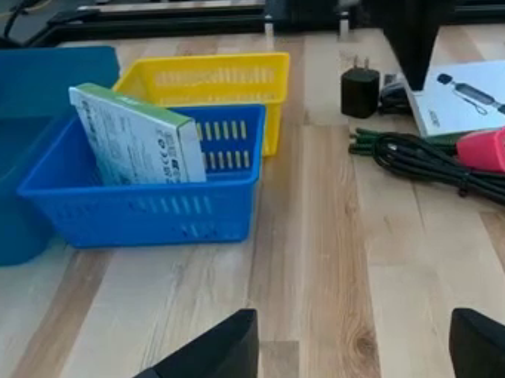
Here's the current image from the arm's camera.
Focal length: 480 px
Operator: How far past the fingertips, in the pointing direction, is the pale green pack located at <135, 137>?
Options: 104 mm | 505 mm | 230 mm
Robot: 230 mm
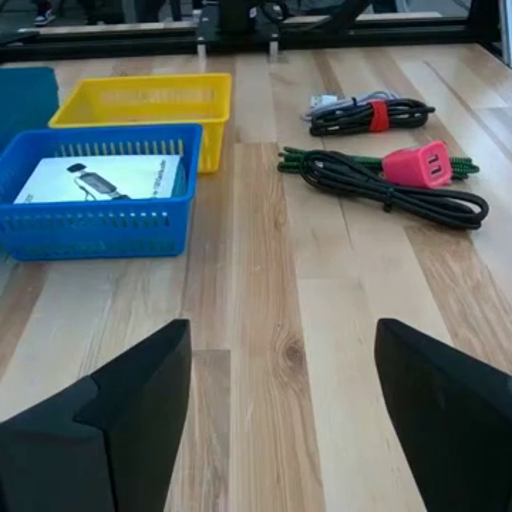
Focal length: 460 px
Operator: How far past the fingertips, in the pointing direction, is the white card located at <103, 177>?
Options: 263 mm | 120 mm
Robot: 263 mm
